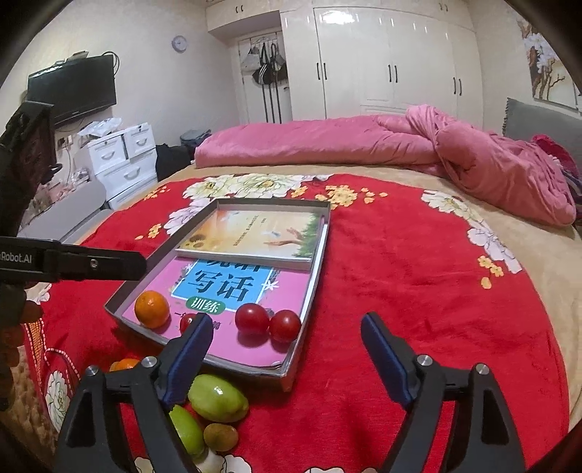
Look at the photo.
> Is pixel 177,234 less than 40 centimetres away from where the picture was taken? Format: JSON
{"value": true}
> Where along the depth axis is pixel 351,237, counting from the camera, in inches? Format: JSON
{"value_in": 12.4}
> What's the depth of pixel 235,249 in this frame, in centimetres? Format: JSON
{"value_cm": 30.1}
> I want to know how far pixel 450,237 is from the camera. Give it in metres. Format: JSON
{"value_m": 0.276}
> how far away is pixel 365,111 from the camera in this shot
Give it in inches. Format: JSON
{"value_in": 81.1}
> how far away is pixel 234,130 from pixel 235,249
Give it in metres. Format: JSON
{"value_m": 0.785}
